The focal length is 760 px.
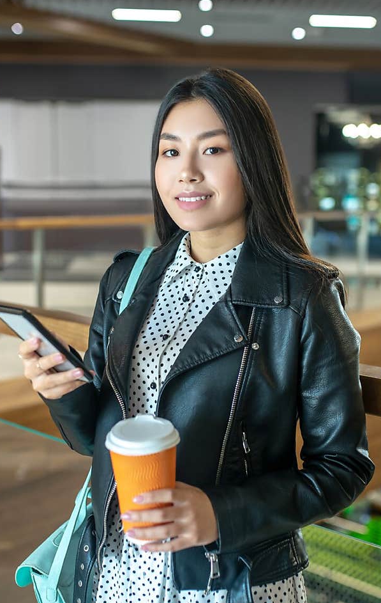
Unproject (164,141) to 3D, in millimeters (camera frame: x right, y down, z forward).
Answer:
(-41, -249, 1215)

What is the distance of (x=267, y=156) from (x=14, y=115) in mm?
11546

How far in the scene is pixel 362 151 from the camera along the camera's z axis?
11715 millimetres

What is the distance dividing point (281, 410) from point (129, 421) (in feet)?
0.92

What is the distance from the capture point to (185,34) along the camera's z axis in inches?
447

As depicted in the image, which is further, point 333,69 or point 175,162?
point 333,69

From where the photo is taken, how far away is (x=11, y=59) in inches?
450

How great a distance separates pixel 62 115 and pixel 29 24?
2.85 meters

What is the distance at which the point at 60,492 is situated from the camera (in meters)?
1.85

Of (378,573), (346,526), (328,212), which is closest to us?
(378,573)

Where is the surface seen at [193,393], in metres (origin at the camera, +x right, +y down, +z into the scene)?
(0.00, 0.13, 1.09)

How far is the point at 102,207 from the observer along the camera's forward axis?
40.6ft

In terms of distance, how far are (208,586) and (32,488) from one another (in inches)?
42.9

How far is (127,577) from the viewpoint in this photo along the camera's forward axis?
1176 mm

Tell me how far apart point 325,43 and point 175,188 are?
38.8 ft

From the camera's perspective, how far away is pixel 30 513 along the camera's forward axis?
213 cm

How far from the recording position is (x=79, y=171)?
40.7 ft

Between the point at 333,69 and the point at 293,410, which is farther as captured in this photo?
the point at 333,69

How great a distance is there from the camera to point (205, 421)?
109 centimetres

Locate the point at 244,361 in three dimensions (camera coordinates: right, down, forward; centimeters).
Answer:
(8, 9, 109)

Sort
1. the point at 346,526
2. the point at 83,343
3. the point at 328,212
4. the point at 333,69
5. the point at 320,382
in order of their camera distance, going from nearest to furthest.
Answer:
the point at 320,382 → the point at 83,343 → the point at 328,212 → the point at 346,526 → the point at 333,69

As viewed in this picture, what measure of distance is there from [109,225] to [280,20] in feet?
22.2

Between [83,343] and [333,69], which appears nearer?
[83,343]
